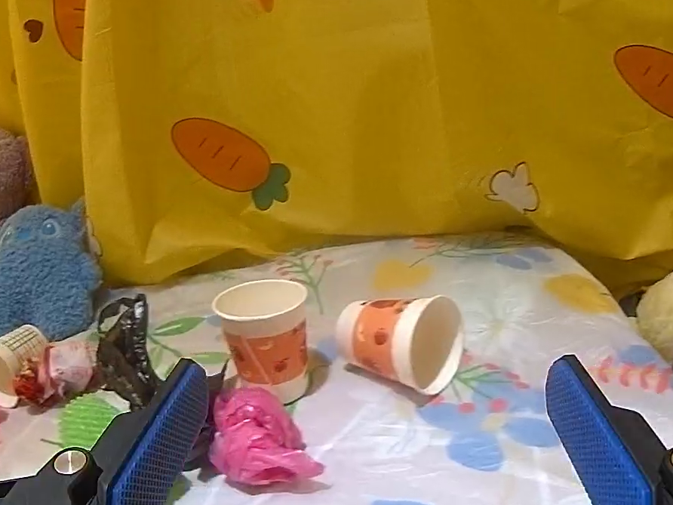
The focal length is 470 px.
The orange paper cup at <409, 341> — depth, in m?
I'd say 0.303m.
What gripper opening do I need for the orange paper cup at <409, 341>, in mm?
I'd say 58mm.
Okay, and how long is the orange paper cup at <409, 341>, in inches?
I make the orange paper cup at <409, 341> about 3.8in.
